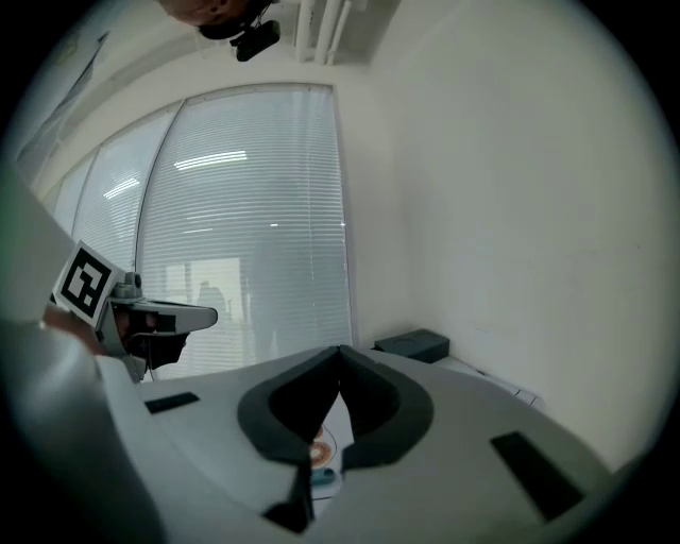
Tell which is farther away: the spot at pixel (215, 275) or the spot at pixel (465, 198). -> spot at pixel (215, 275)
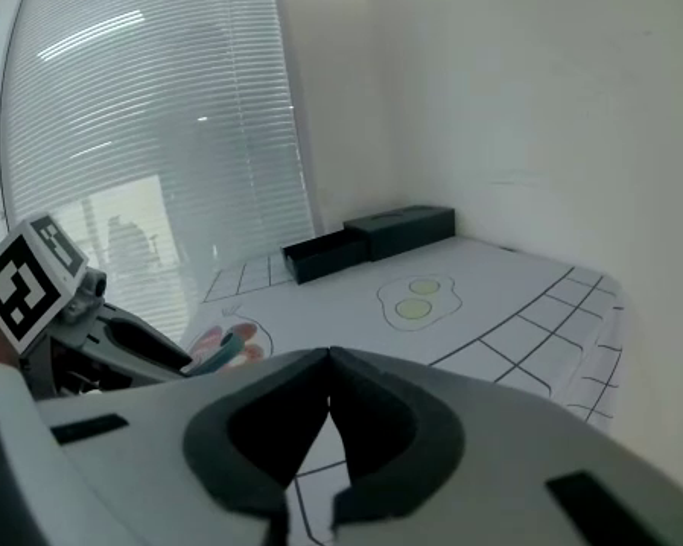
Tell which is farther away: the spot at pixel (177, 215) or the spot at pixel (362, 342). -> spot at pixel (177, 215)
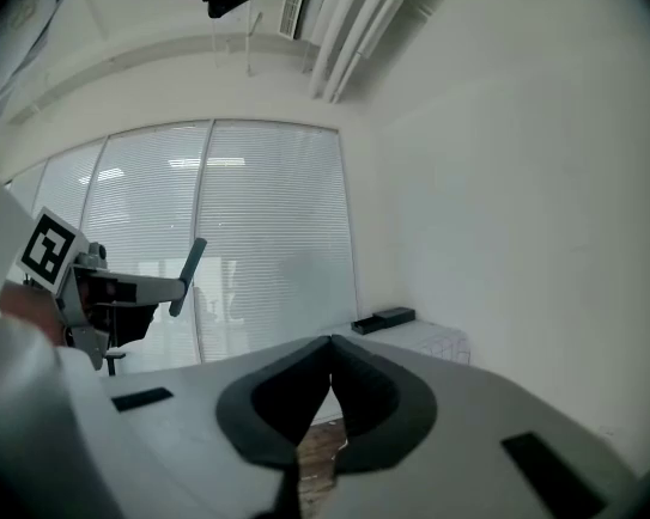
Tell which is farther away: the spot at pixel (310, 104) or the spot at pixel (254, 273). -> spot at pixel (310, 104)
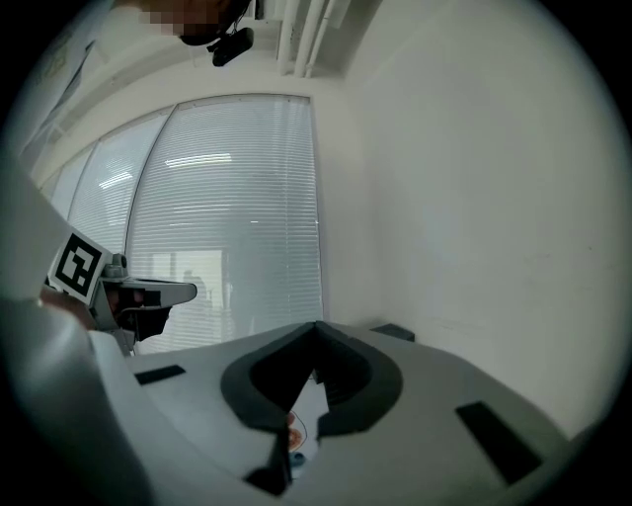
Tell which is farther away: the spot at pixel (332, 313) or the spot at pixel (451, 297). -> spot at pixel (332, 313)
